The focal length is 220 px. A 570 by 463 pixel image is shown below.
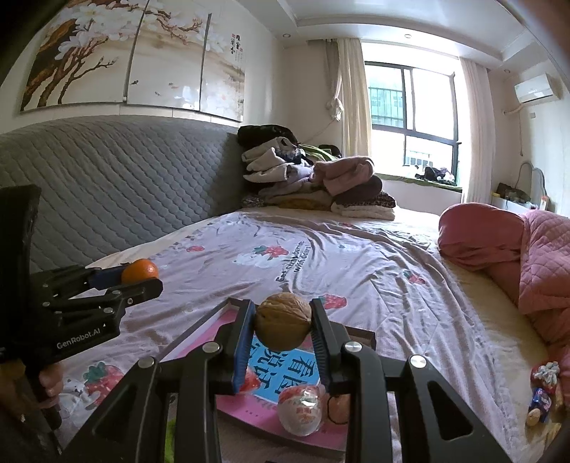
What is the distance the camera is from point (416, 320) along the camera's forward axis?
38.2 cm

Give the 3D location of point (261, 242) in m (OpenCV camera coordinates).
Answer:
(-0.074, -0.025, 0.767)

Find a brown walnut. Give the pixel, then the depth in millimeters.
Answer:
(283, 326), 98 millimeters

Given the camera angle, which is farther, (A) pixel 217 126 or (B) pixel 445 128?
(B) pixel 445 128

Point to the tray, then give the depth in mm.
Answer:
(360,335), 346 mm

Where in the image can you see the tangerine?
[140,270]

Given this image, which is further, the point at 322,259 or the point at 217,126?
the point at 217,126

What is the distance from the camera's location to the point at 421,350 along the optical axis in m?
0.31

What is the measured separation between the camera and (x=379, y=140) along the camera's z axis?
280.4 cm

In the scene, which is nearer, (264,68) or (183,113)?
(183,113)

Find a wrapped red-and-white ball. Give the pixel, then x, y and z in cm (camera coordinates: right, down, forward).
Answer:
(301, 410), at (2.0, 17.4, 19.0)

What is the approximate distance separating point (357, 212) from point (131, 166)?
1.14 m

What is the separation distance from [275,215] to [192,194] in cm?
45.3

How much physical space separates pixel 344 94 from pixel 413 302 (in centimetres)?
261.3

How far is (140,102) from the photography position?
0.79 metres

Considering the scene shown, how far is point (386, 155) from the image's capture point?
285.0 centimetres

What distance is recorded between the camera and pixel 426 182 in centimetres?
223.8

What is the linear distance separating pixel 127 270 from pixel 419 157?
3.63 meters

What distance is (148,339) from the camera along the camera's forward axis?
331mm

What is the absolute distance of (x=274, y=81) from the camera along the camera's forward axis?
2.08 m

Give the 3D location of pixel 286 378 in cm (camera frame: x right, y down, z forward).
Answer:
(0.5, 19.1, 28.3)
